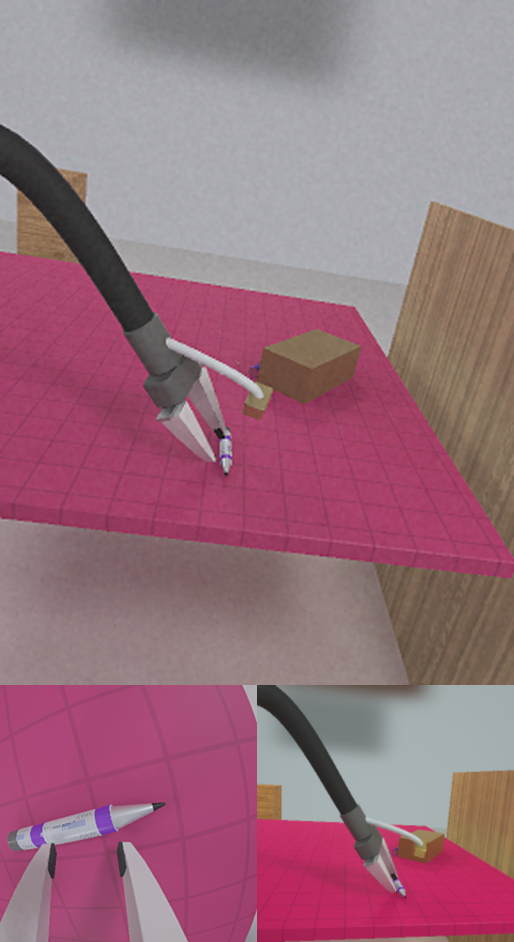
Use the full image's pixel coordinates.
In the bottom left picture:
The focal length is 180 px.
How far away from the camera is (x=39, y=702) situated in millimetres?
110

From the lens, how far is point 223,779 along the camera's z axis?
0.384ft

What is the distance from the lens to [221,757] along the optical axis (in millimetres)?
113

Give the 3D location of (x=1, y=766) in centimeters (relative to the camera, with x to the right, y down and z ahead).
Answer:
(-11.5, -4.2, 12.6)

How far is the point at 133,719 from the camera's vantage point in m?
0.111

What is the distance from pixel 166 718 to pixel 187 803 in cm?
6.2

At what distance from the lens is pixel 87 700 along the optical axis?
10.9 cm

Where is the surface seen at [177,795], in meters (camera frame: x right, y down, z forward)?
(0.035, -0.012, 0.122)

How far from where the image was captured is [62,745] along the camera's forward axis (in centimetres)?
11.8

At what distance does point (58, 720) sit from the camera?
4.47 inches

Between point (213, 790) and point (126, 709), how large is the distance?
85 mm

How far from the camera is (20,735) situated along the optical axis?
0.386ft

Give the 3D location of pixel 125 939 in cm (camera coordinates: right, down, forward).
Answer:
(0.5, 14.0, 16.2)

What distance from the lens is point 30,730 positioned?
116 millimetres
